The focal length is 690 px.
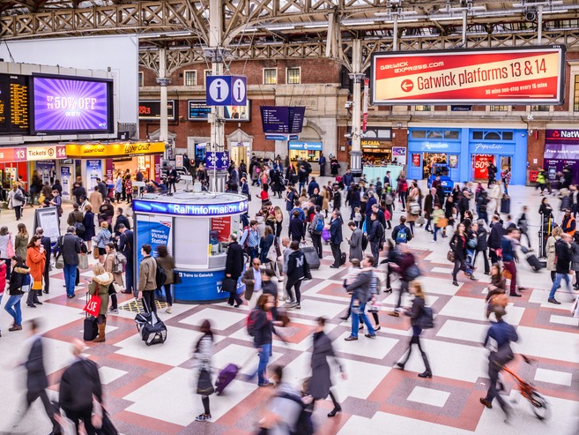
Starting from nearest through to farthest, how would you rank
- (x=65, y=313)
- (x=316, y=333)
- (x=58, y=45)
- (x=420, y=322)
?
(x=316, y=333), (x=420, y=322), (x=65, y=313), (x=58, y=45)

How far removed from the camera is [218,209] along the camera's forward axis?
1422 cm

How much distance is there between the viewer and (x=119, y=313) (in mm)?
13464

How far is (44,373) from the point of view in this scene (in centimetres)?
825

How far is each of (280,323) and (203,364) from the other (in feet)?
6.07

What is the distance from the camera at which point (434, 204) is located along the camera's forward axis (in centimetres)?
2379

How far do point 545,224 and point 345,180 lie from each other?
14.5 meters

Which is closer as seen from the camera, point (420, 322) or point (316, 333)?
point (316, 333)

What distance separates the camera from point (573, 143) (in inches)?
1575

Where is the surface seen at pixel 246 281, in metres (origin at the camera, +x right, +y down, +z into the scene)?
(-0.83, 1.22, 13.34)

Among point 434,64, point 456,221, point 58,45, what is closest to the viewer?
point 434,64

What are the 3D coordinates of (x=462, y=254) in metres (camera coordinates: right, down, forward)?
(3.99, 0.85, 15.97)

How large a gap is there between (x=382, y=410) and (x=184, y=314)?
5.53 metres

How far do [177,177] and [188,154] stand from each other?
13.3 meters

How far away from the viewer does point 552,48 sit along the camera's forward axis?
56.4 ft

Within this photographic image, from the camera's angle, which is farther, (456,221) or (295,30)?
(295,30)

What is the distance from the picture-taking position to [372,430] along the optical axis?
8.54 meters

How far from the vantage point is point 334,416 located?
29.1ft

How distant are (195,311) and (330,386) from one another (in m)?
5.95

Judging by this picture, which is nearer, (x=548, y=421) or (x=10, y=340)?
(x=548, y=421)

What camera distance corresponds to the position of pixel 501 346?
8765mm

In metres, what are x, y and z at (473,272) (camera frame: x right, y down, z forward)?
(4.59, 1.36, 17.24)

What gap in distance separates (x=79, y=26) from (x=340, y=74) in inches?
777
